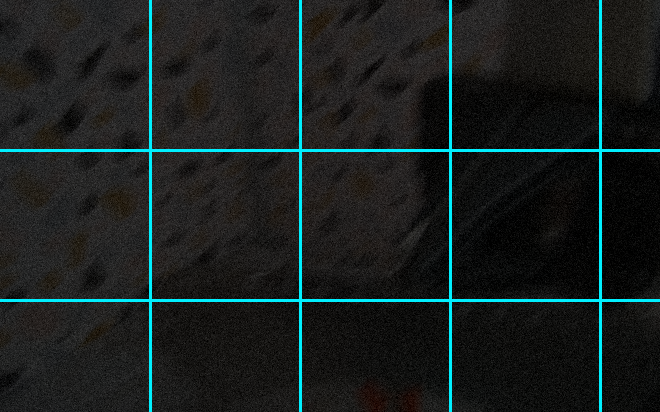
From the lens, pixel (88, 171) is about 618 millimetres away.
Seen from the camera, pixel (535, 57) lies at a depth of 150 millimetres.
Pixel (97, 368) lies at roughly 558 millimetres from the camera.
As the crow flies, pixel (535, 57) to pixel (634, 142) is 45 millimetres.
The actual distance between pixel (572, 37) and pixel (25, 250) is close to 684 millimetres.
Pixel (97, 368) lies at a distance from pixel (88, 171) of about 289 millimetres.
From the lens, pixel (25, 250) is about 551 millimetres away.
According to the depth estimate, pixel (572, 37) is 136 millimetres from the camera.
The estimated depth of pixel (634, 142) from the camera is 134 millimetres.
